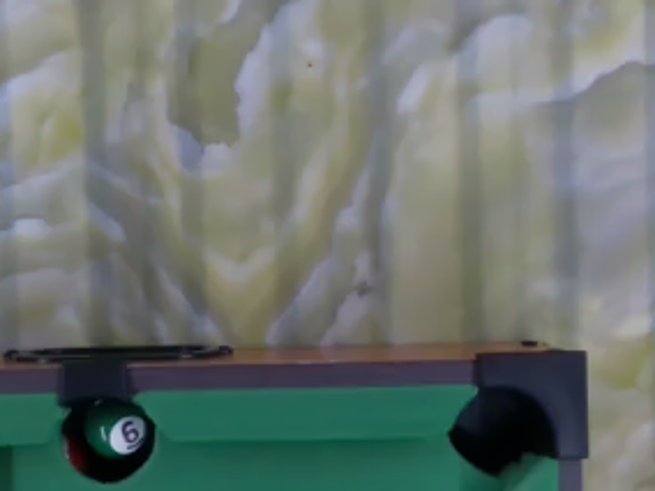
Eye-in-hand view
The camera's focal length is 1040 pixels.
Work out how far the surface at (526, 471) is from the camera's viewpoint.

38.2cm

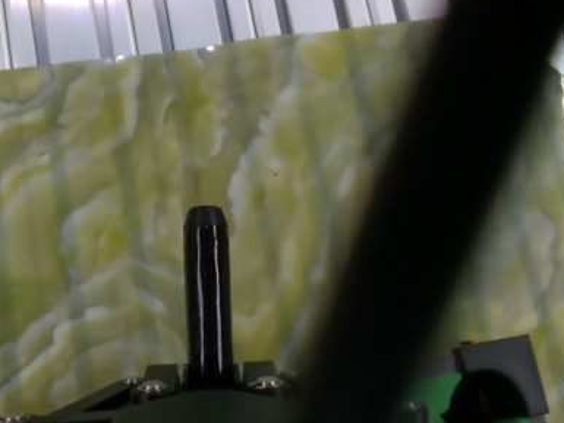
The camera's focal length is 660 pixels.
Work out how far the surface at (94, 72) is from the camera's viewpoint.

41.4cm

